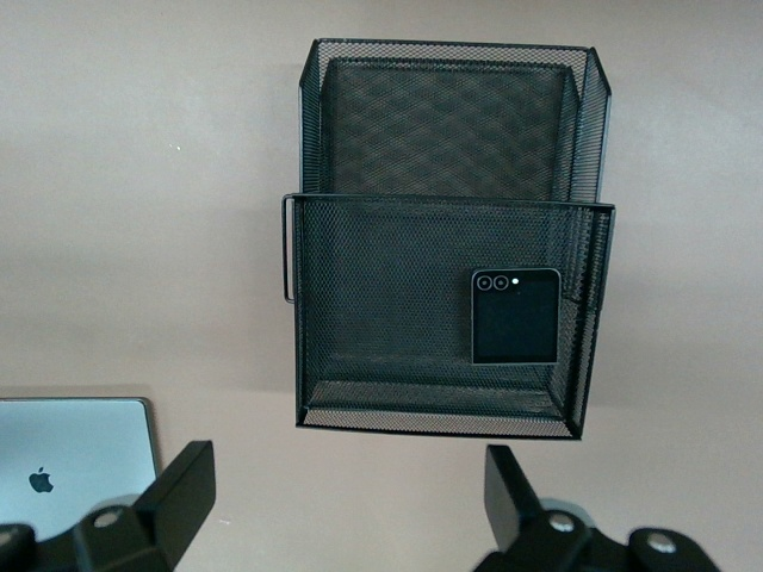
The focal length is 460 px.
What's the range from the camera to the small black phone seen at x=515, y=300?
14.8 inches

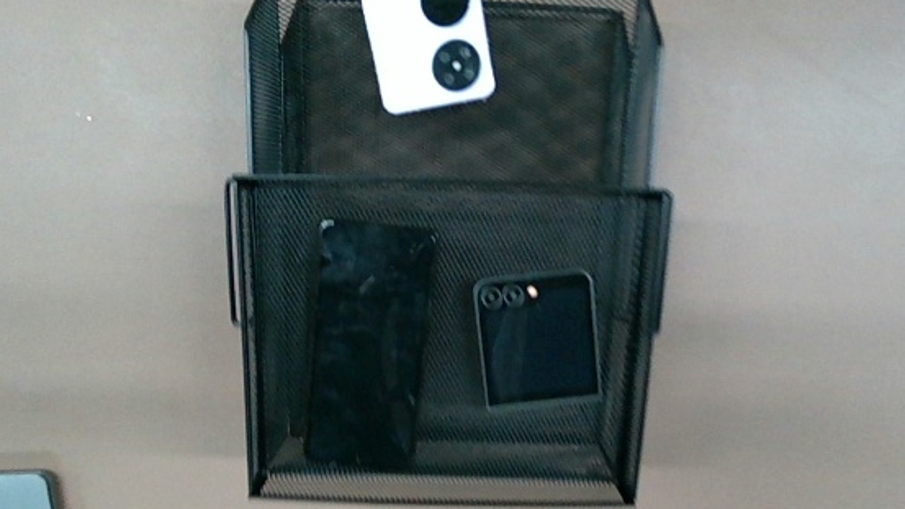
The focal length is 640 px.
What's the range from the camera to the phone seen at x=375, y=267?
15.0 inches

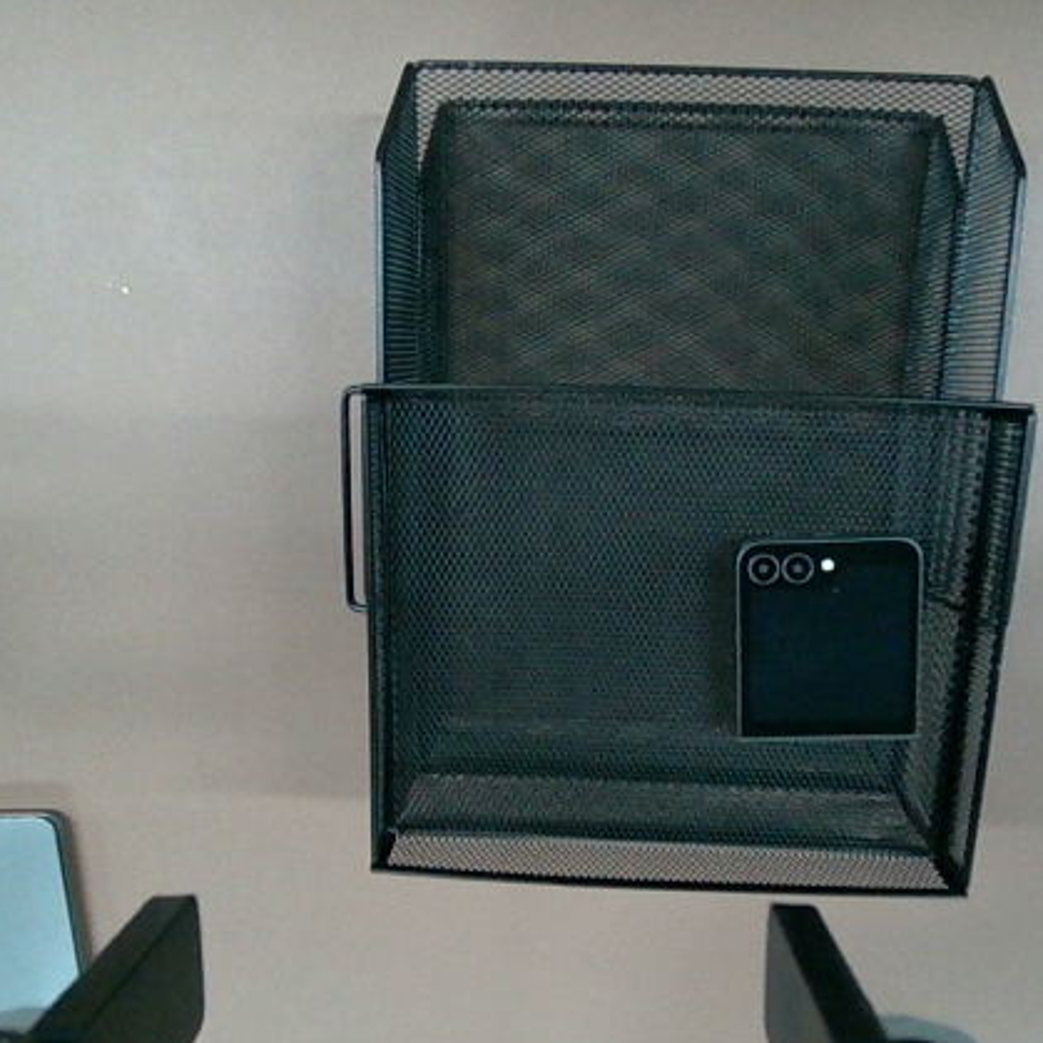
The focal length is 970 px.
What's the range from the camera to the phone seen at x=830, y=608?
14.8 inches

